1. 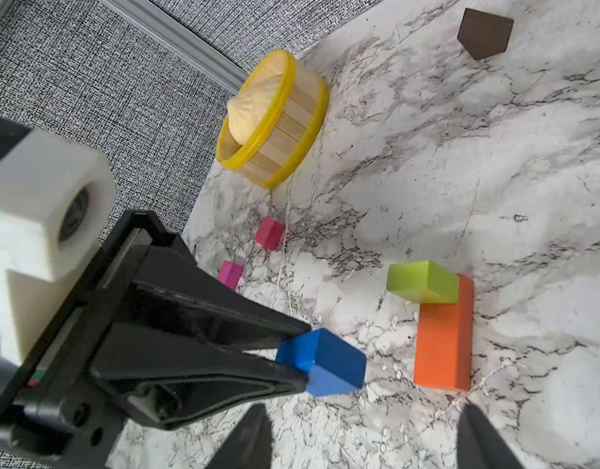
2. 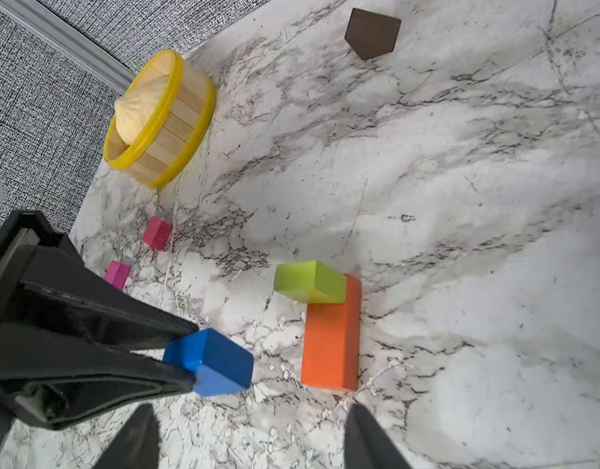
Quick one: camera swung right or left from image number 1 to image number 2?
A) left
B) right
B) right
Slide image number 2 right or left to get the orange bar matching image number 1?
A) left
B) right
B) right
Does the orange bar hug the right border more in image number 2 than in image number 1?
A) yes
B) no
B) no
